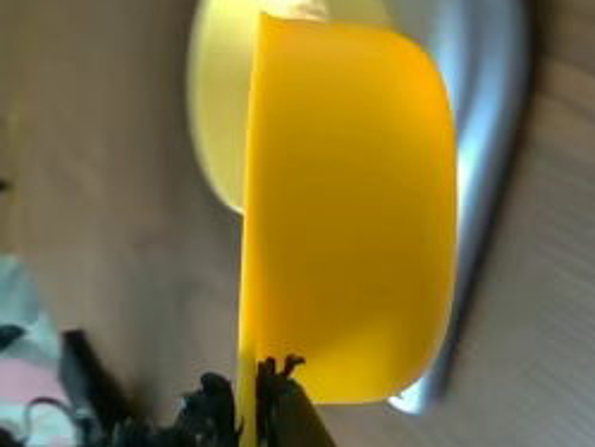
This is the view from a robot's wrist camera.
- The surface at (1,154) and the surface at (297,211): which one is nearer to the camera?
a: the surface at (297,211)
b: the surface at (1,154)
- a
- Tell which is farther away: the surface at (562,92) or the surface at (32,60).
a: the surface at (32,60)
b: the surface at (562,92)
- a
- Which has the larger distance to the camera, the surface at (400,417) or the surface at (550,290)?
a: the surface at (550,290)
b: the surface at (400,417)
- b
- Tell me the distance from the camera to the surface at (586,352).
a: 14 centimeters
b: 30 centimeters
c: 6 centimeters
d: 65 centimeters
- b
- Please give distance of the surface at (32,60) from the surface at (400,417).
a: 79 centimeters
b: 311 centimeters
c: 156 centimeters
d: 618 centimeters
- a
- Between the surface at (550,290) and the surface at (297,211), what's the distance?
a: 22 centimeters
b: 12 centimeters
- a
- The surface at (586,352) to the surface at (562,92), how far?
a: 10 centimeters
b: 3 centimeters
c: 5 centimeters
d: 18 centimeters
- a
